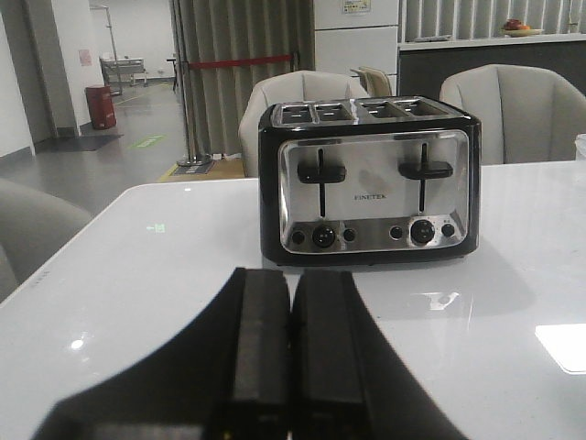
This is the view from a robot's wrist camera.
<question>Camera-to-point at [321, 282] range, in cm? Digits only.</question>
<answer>11.0</answer>
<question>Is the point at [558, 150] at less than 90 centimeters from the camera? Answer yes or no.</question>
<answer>No.</answer>
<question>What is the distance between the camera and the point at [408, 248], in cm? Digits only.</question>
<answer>52.4</answer>
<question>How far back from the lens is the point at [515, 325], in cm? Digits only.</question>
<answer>42.6</answer>
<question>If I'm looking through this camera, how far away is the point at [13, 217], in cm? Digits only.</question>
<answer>67.7</answer>
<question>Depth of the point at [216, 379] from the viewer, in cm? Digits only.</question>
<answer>7.1</answer>
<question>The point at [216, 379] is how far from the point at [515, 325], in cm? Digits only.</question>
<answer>42.8</answer>
